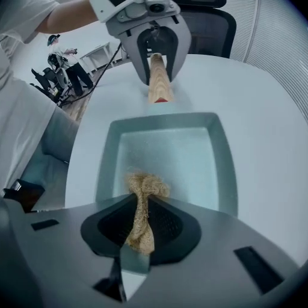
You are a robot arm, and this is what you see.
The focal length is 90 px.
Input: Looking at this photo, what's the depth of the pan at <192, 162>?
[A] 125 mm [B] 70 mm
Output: A
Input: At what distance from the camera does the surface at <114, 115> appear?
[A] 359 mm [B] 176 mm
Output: B
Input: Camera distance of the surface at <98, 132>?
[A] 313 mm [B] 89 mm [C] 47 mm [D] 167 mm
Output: D
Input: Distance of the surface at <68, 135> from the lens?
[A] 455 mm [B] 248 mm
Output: B
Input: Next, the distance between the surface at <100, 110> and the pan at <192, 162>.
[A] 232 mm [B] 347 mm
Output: A
